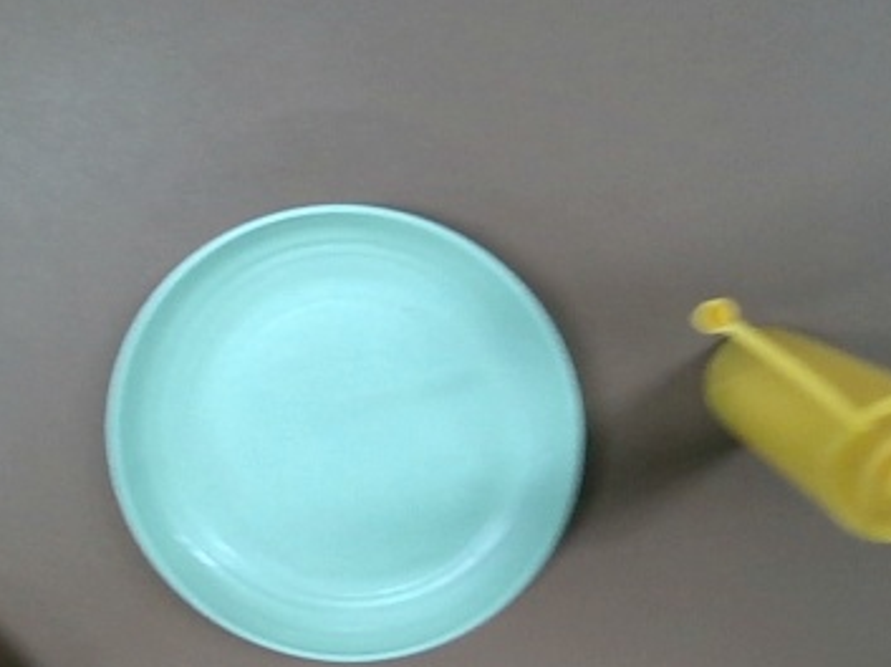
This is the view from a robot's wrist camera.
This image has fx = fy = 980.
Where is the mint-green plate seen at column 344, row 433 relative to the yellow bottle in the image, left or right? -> left
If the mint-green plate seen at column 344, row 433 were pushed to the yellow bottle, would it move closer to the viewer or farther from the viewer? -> closer
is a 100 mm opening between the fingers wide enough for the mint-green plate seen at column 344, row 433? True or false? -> False.
